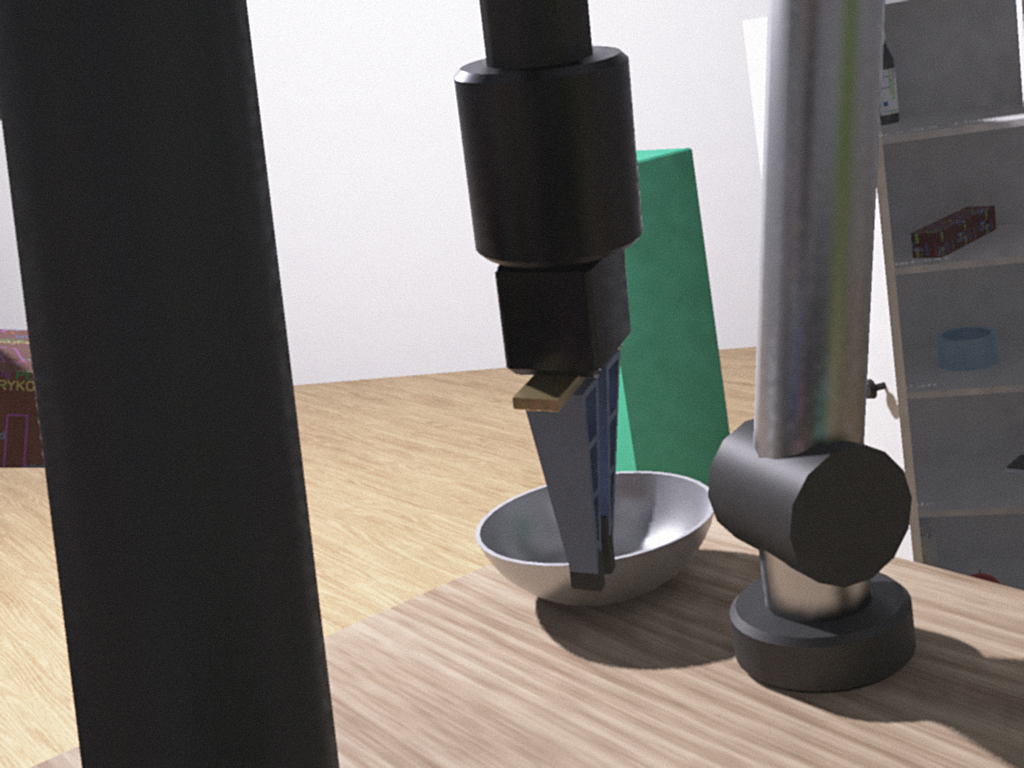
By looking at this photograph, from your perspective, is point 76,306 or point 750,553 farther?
point 750,553

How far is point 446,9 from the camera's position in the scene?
12.969 feet

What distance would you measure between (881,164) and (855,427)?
99.3 cm

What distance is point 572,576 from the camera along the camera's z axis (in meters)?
0.605

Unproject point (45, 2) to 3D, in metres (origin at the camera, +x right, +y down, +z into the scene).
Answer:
(-0.075, -0.061, 0.208)

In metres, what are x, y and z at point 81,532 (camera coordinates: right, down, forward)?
(-0.070, 0.024, 0.212)

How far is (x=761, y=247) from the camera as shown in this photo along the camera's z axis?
0.730 metres

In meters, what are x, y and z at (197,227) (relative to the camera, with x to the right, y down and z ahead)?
(-0.051, -0.026, 0.212)

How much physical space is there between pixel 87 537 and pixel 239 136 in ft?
0.234

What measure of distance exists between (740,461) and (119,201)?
0.588 meters

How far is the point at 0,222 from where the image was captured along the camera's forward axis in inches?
184.95

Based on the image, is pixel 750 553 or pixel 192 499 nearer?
pixel 192 499

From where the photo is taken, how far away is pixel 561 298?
0.537 metres

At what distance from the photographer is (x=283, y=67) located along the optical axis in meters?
4.176

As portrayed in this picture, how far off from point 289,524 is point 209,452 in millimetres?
20

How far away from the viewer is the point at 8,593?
9.772 ft

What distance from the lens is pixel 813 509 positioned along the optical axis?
707 mm

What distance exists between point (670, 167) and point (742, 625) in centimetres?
181.9

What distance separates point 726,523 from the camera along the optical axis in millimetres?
777

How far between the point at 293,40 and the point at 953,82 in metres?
2.573
